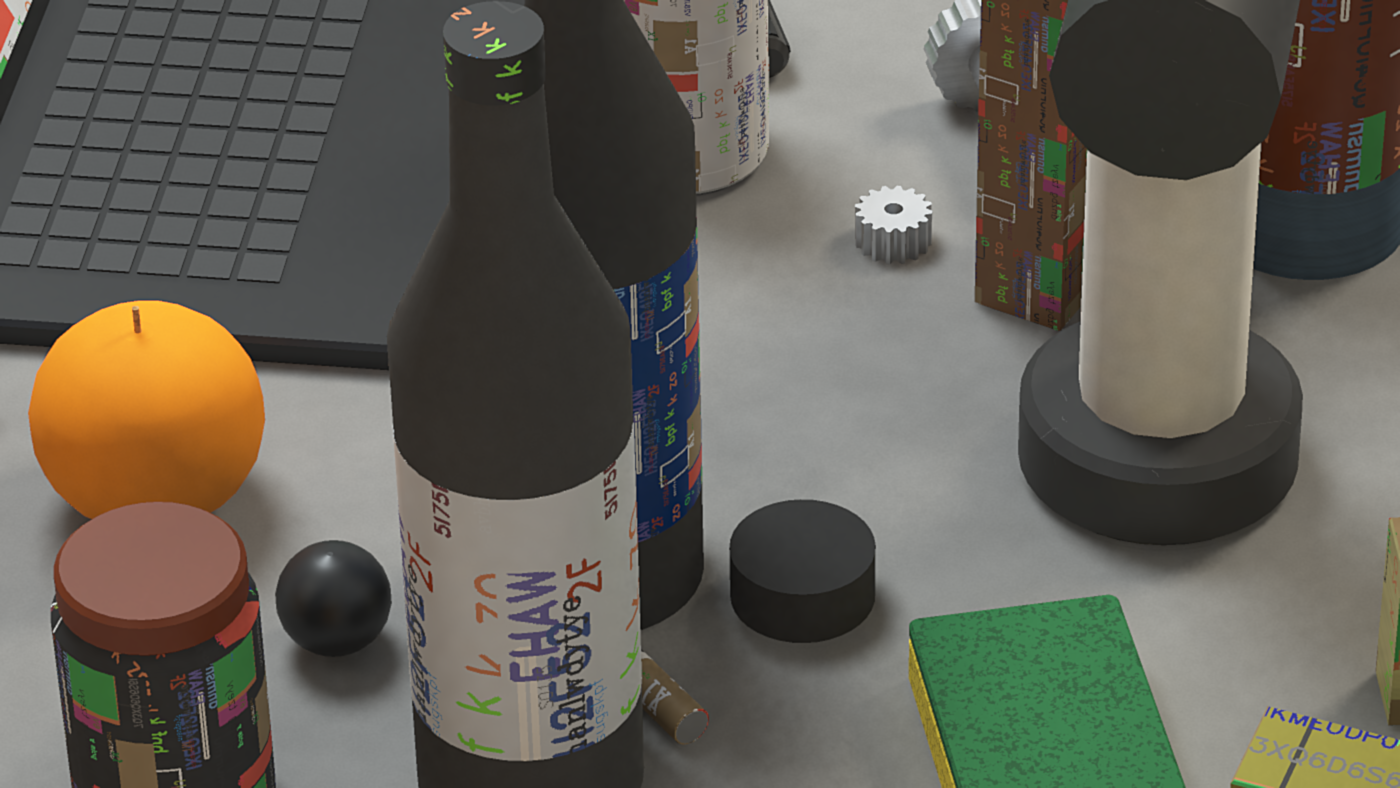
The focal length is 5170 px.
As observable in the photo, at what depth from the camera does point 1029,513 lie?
1.828 metres

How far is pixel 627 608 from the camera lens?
5.453 ft

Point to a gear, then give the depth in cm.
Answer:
[893,224], 193.6 cm

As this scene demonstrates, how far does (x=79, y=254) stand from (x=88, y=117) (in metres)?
0.089

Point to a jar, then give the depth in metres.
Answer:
(160,653), 1.636 metres

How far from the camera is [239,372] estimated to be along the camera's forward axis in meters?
1.801

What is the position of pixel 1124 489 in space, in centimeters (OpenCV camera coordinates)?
(14.7, 3.3, 179.5)

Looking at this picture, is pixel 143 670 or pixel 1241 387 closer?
pixel 143 670

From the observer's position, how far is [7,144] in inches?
78.36

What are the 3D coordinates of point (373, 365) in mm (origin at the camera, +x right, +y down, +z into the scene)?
(-120, -10, 1894)

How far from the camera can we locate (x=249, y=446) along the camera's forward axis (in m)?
1.804

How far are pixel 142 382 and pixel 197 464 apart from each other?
1.35 inches

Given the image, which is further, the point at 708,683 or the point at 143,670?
the point at 708,683

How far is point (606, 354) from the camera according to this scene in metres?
1.594

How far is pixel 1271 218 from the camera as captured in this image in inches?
75.48

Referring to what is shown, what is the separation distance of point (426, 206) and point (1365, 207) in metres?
0.352

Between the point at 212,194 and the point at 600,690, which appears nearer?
the point at 600,690

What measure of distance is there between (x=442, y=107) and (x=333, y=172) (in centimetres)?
5.8

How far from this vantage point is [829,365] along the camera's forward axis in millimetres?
1895
